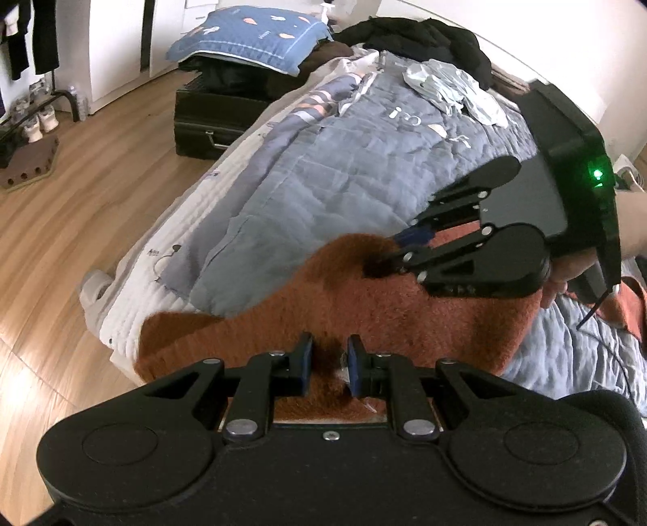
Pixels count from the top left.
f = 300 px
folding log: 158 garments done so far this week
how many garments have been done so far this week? 158 garments
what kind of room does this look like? a bedroom
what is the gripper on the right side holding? it's holding a rusty brown piece of fabric.
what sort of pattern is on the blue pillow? it has small light and pinkish shapes with thin pale lines.
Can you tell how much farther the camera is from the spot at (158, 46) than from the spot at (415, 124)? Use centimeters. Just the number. 59.4
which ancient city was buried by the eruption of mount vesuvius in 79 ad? pompeii
